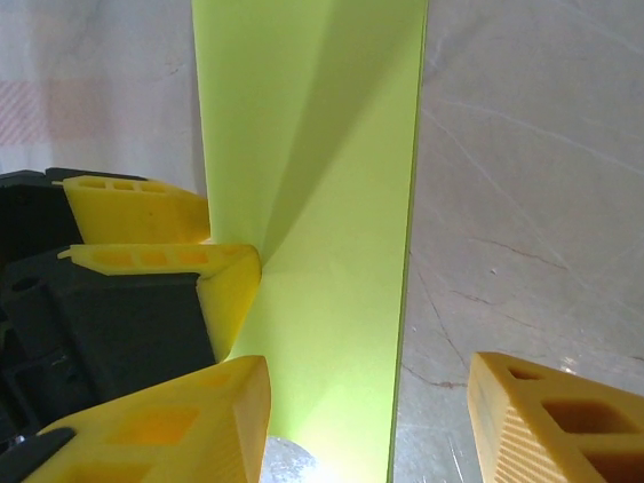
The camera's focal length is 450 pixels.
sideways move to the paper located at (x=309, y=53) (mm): left by 18
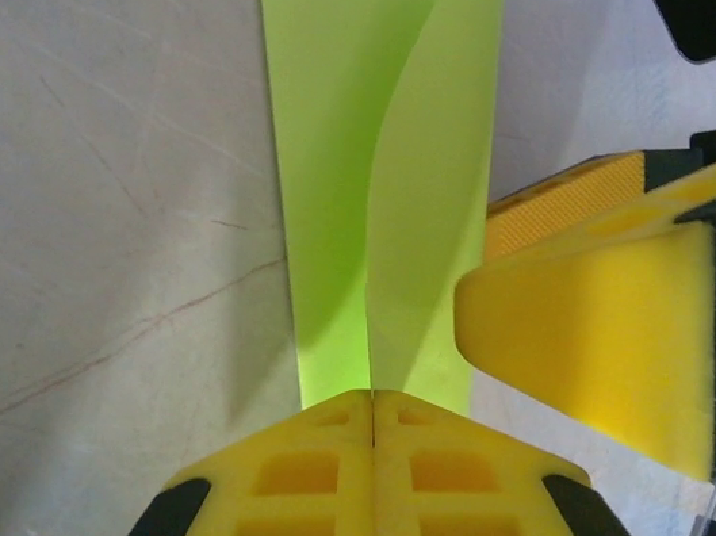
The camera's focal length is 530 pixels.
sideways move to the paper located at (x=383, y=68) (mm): right by 3
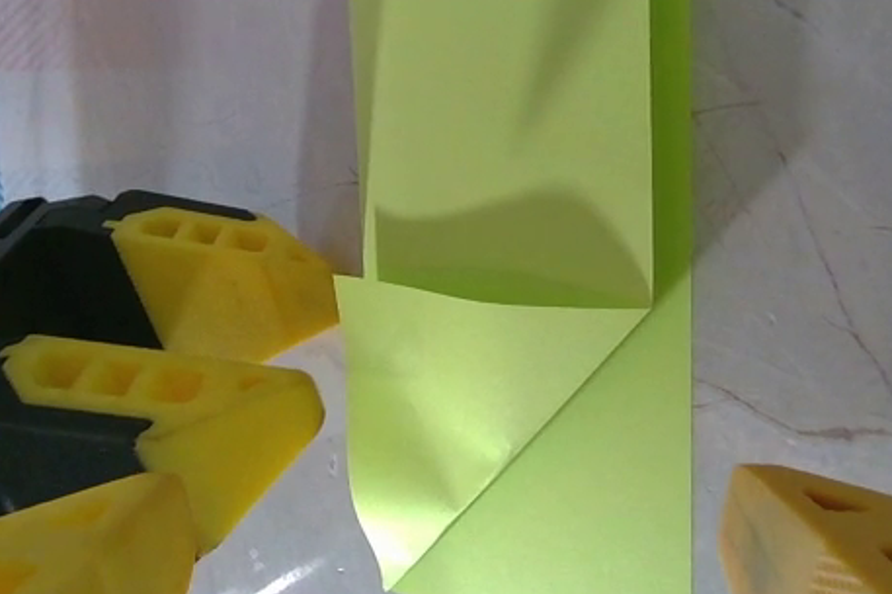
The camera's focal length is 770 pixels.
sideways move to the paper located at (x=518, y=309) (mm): right by 13
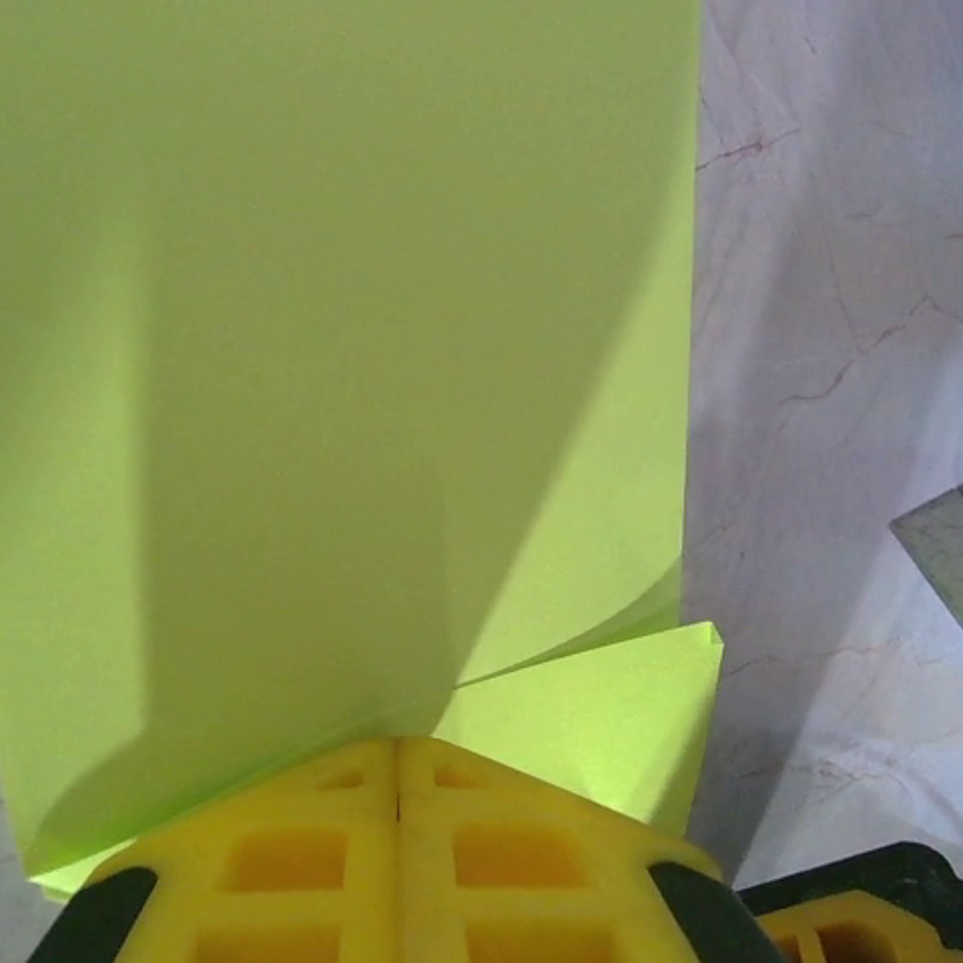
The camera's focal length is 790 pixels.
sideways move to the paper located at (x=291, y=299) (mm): left by 11
